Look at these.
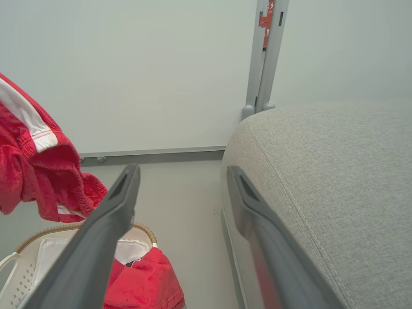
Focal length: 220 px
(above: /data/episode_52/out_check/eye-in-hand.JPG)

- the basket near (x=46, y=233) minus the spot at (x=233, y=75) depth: -278 millimetres
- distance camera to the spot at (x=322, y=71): 730 millimetres
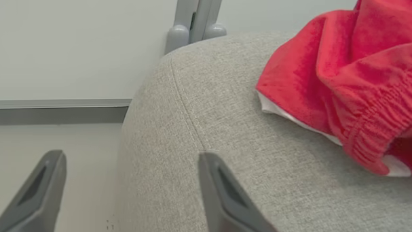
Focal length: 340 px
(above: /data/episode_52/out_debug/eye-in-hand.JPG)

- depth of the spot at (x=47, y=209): 78 millimetres
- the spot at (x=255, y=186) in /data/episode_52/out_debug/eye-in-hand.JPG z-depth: 202 millimetres
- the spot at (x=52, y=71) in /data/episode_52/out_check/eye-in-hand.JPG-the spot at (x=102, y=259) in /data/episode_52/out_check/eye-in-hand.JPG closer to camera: the spot at (x=102, y=259) in /data/episode_52/out_check/eye-in-hand.JPG
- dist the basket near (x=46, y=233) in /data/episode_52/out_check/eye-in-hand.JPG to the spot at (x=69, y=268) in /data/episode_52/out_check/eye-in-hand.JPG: 504 millimetres
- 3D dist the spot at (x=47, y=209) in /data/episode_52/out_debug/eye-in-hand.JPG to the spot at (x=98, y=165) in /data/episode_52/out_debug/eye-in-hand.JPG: 575 millimetres
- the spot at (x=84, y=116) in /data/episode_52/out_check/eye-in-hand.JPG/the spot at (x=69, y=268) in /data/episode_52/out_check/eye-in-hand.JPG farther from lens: the spot at (x=84, y=116) in /data/episode_52/out_check/eye-in-hand.JPG
